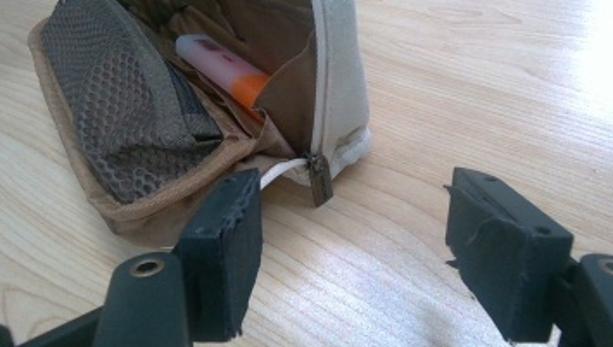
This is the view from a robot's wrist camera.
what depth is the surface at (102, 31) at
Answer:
18.9 centimeters.
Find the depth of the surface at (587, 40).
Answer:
20.9 centimeters.
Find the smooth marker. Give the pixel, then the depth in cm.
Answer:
(221, 66), 21.8 centimeters
